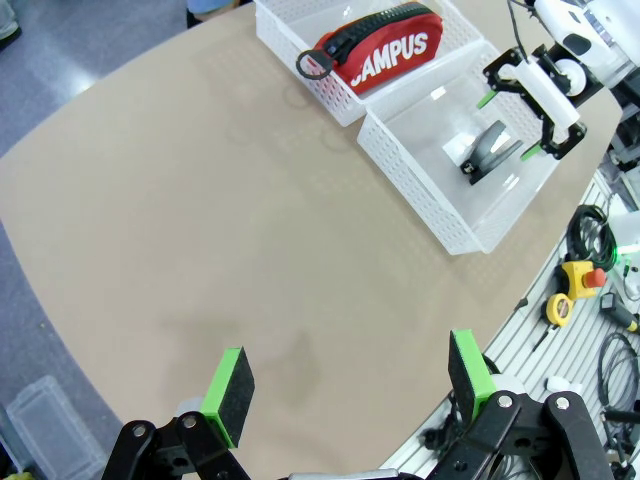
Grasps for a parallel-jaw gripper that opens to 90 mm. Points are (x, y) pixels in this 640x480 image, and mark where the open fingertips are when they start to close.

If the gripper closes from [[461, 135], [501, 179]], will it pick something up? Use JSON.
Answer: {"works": true}

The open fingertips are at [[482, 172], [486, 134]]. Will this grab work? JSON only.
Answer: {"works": false, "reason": "too_narrow"}

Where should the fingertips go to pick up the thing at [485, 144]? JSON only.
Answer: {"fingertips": [[470, 134], [498, 172]]}

